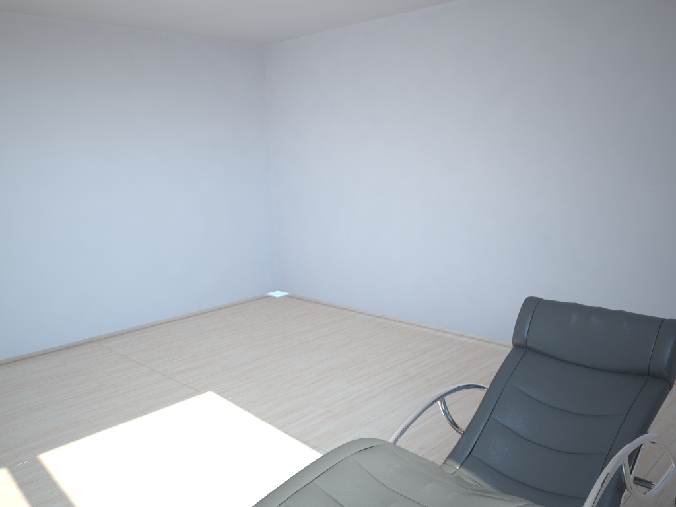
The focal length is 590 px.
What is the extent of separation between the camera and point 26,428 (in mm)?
3838

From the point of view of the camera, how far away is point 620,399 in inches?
97.3

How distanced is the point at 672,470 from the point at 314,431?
196 cm

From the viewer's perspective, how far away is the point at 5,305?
5033mm

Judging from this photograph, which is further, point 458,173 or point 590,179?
point 458,173

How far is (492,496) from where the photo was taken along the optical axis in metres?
1.82

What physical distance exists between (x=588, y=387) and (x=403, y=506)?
1282 millimetres

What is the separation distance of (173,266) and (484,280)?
318 cm

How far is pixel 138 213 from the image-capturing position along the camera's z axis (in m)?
5.82

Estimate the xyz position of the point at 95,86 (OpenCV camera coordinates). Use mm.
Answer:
(-2236, -1536, 5395)

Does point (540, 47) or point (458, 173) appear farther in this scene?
point (458, 173)

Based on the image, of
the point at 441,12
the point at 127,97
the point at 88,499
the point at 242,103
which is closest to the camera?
the point at 88,499

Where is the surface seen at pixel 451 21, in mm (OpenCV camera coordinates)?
(969, -1986, 5011)

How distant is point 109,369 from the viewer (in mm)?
4863

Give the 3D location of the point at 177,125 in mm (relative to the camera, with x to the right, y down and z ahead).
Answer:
(-1656, -1322, 6030)

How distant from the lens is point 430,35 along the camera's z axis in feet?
17.0

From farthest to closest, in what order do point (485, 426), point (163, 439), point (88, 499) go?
point (163, 439), point (88, 499), point (485, 426)

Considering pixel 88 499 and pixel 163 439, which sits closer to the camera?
pixel 88 499

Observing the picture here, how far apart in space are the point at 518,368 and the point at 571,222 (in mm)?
2117

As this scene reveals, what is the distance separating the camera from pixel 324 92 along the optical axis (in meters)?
6.17

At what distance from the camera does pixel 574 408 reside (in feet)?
8.41

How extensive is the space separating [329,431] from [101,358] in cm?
252

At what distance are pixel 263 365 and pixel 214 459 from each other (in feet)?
4.87
